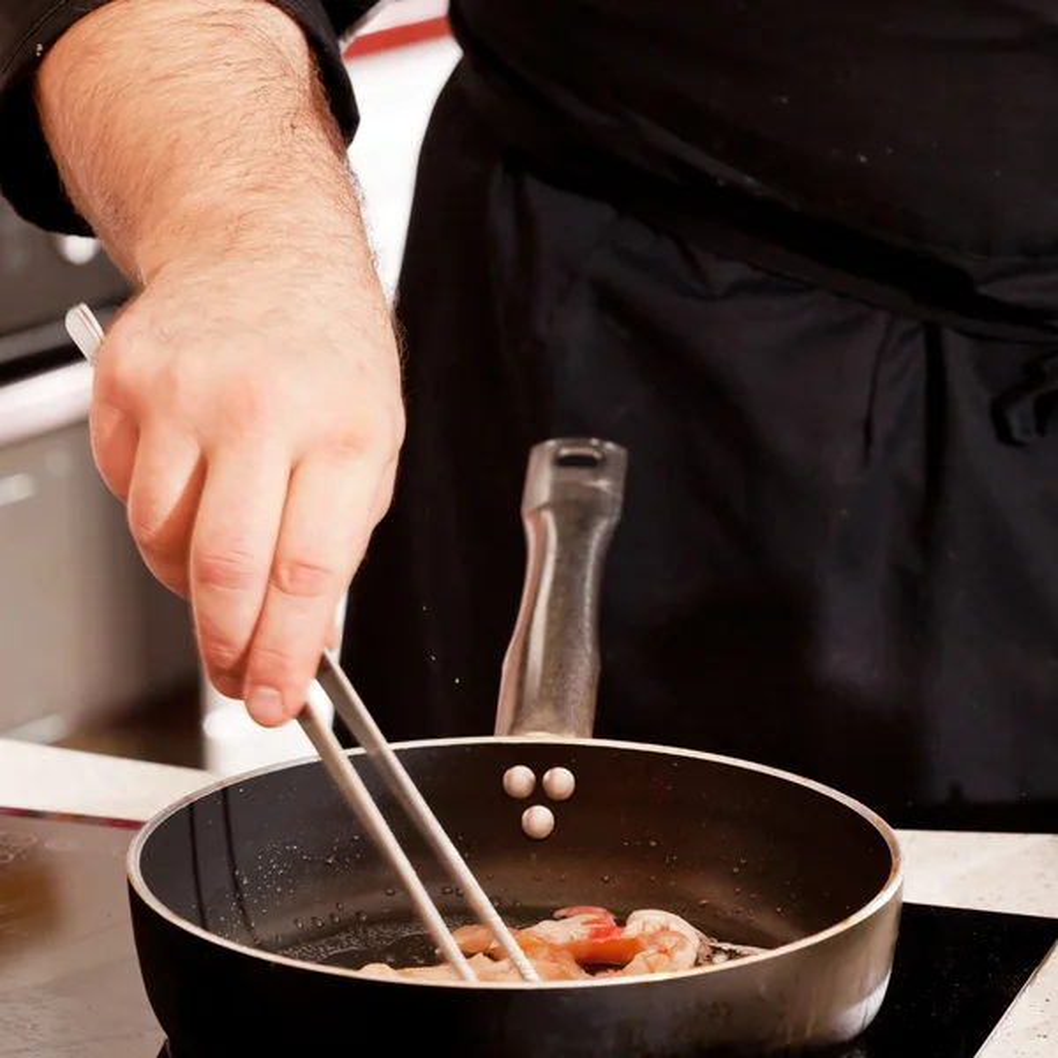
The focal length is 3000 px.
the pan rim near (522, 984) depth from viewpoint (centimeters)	82.1
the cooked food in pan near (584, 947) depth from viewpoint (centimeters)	97.4
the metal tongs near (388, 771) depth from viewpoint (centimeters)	94.4
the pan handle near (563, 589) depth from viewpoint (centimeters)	111.4
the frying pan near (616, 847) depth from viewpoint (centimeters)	104.2
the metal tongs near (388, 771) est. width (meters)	0.020
